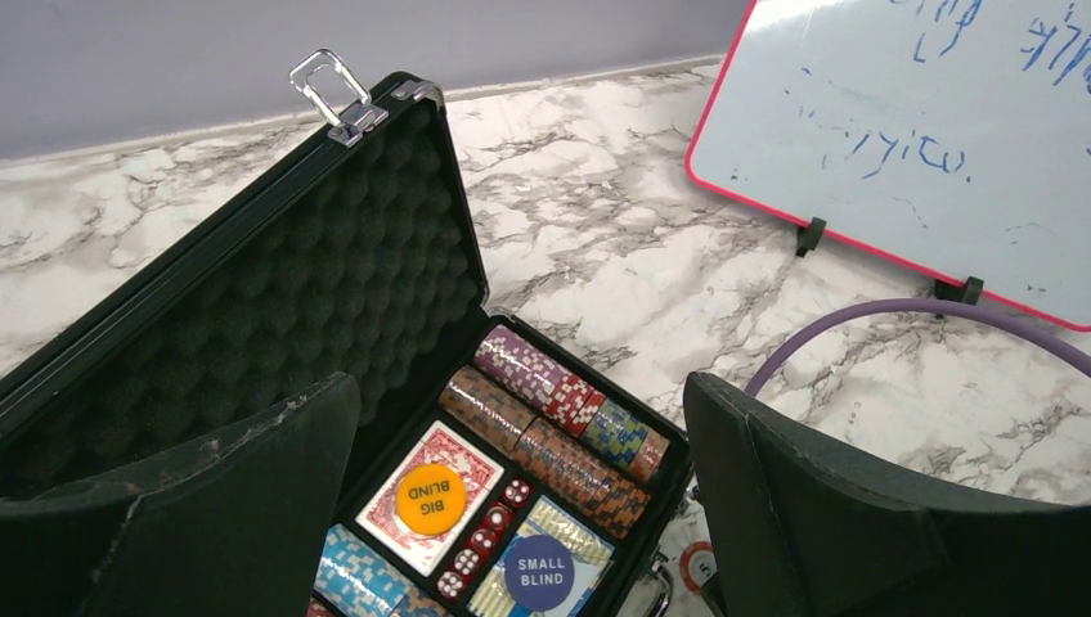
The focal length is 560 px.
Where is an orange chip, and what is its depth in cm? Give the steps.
Position in the image: (430, 501)
Endpoints: (431, 464), (431, 534)
Apparent span = 534 - 464 = 70 px
Real span ≈ 4.7 cm
Depth = focal length · real span / apparent span = 560 · 4.7 / 70 = 37.6 cm
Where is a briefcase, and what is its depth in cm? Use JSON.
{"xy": [520, 472], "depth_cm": 41.5}
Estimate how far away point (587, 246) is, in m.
0.54
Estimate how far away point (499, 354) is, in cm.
43.2
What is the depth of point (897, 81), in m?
0.49
